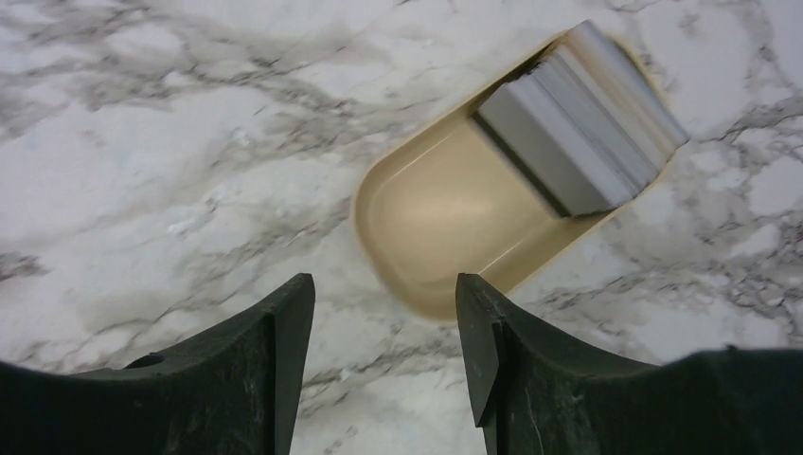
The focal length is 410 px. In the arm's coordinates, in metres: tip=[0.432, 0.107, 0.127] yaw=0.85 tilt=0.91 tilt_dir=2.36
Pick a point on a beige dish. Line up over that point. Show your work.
Beige dish: pixel (450, 217)
Spot straight below the gripper: (378, 265)
Gap right in the picture ≈ 0.046 m
Gap up in the picture ≈ 0.030 m
Picture right, in the arm's axes = (cos(yaw), sin(yaw)) = (cos(0.85), sin(0.85)) = (0.660, 0.751)
Picture up, in the arm's axes = (-sin(yaw), cos(yaw)) = (-0.751, 0.660)
Move = gap right × picture right + gap up × picture up = 0.046 × (0.660, 0.751) + 0.030 × (-0.751, 0.660) = (0.008, 0.054) m
New position = tip + move = (0.432, 0.107) + (0.008, 0.054) = (0.440, 0.161) m
Length of the move = √(0.008² + 0.054²) = 0.055 m
Lined up before moving (within 0.02 m)? 0.055 ≥ 0.02, so no
